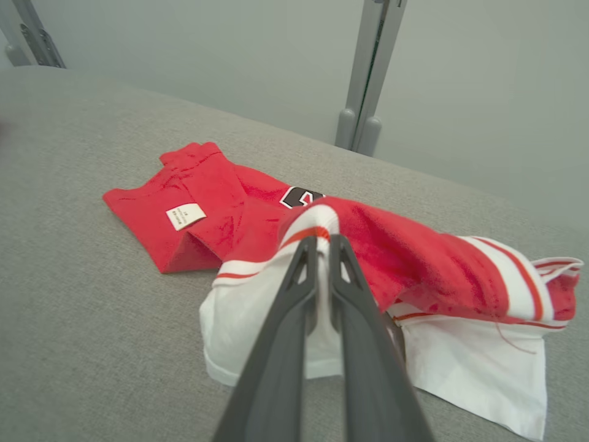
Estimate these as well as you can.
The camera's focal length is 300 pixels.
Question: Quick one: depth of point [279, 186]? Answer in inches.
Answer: Roughly 13.6 inches.

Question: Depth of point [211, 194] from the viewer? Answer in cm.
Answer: Roughly 33.4 centimetres.

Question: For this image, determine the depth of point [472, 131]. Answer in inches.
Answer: Roughly 25.1 inches.

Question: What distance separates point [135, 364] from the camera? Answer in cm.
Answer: Roughly 24.4 centimetres.

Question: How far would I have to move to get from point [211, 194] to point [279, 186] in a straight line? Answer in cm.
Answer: Roughly 7.5 centimetres.

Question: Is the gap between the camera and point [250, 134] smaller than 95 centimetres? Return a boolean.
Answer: True

